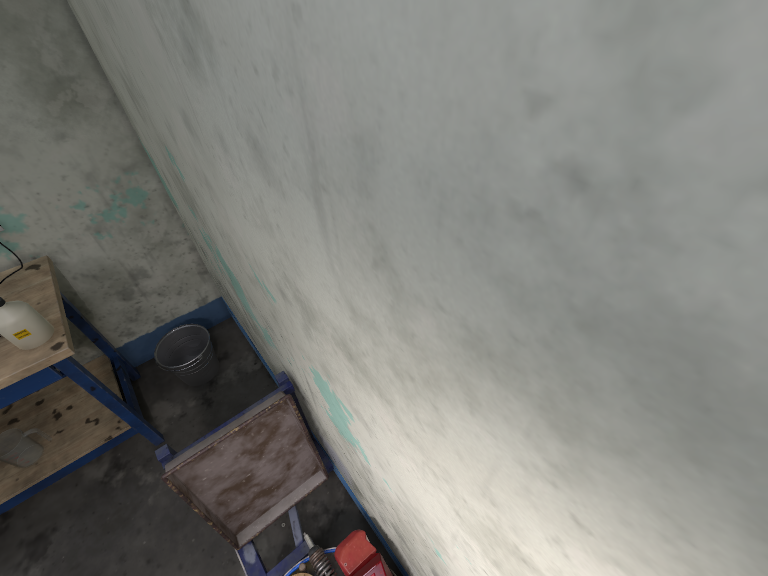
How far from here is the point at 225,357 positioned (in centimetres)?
220.4

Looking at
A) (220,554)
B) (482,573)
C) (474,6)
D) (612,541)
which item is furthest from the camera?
(220,554)

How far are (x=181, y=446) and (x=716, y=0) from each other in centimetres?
224.4

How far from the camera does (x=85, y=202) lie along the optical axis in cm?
156.7

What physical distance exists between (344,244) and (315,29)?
0.162m

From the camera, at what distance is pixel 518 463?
0.268 metres

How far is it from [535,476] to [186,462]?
104.9 cm

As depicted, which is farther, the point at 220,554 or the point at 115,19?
the point at 220,554

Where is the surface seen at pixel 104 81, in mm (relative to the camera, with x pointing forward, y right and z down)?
(1391, -1054, -779)

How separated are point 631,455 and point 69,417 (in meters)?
2.261

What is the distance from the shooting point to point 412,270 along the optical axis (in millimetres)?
257

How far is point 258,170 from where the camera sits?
16.99 inches

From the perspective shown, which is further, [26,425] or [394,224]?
[26,425]

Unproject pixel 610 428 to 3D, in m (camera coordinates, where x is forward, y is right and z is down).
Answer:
(0.178, 0.109, 0.068)

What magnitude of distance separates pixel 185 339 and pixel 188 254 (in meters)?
0.494

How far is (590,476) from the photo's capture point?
0.684 ft

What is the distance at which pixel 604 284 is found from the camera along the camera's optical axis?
0.144 m

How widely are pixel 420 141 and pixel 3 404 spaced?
5.811 ft

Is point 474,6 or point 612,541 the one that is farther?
point 612,541

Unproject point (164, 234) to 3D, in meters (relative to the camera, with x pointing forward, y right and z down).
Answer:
(1.850, -1.101, -0.268)

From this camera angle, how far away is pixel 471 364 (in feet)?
0.834

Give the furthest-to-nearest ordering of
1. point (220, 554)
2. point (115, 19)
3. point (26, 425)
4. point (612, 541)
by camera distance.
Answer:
point (26, 425) → point (220, 554) → point (115, 19) → point (612, 541)

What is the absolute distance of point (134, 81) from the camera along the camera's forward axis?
0.879 meters
